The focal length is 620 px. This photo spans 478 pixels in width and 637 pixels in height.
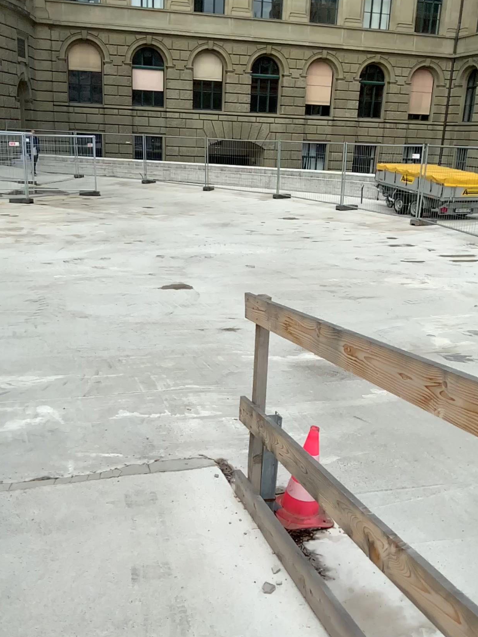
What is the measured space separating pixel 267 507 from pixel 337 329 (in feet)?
4.54

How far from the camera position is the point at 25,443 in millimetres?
3740

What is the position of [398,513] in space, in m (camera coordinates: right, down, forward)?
(0.83, 1.02, 3.23)

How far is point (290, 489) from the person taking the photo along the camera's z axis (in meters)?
3.17

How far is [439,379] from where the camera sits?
1.48 metres

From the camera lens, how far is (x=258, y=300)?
283 centimetres

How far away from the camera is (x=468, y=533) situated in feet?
10.2

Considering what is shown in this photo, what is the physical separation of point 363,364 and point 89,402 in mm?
2946

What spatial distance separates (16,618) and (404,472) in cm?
223

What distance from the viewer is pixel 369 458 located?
3735 millimetres

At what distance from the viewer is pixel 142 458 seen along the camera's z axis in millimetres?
3593

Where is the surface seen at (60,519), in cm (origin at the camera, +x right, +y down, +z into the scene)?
(-84, 94, 290)

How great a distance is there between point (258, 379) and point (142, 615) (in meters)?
1.21

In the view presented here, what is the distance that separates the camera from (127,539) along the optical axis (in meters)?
2.73

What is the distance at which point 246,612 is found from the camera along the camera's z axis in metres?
2.25

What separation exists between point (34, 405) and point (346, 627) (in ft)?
9.54

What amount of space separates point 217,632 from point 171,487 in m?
1.15

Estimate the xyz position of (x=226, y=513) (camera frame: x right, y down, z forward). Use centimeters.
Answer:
(-6, 94, 297)
